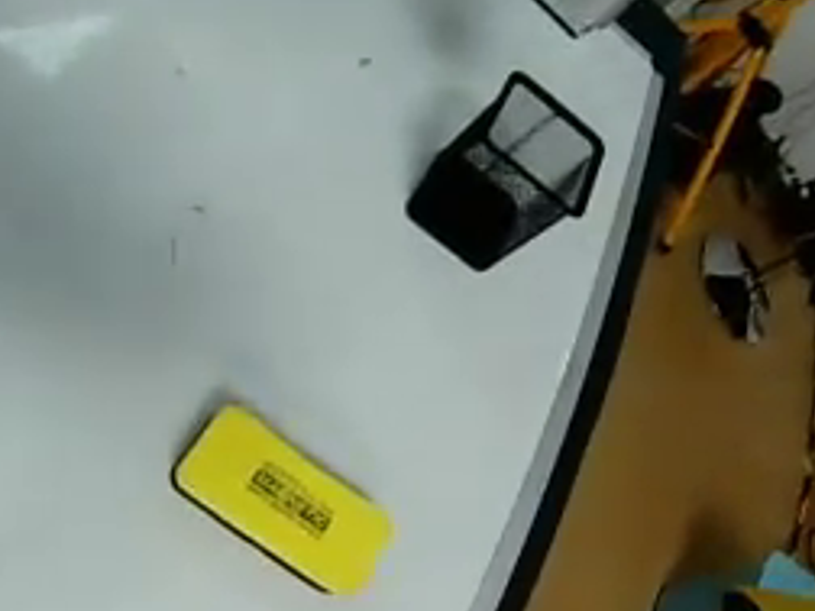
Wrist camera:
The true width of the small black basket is 7.4 cm.
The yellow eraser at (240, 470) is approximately 5.1 cm in width.
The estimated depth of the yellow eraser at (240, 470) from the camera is 32.4 cm.
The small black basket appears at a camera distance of 37.7 cm.
